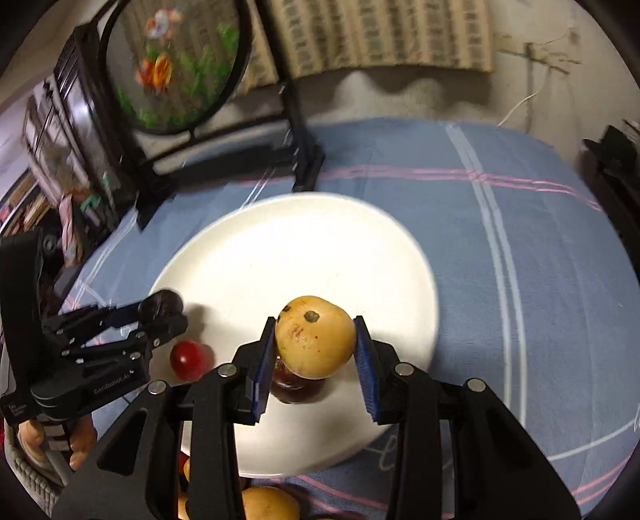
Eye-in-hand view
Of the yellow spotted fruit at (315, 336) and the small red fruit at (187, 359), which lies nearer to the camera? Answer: yellow spotted fruit
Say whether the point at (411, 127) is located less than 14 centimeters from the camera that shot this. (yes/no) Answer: no
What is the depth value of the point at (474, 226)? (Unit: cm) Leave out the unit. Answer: 19.7
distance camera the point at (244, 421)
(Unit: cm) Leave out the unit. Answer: 6.2
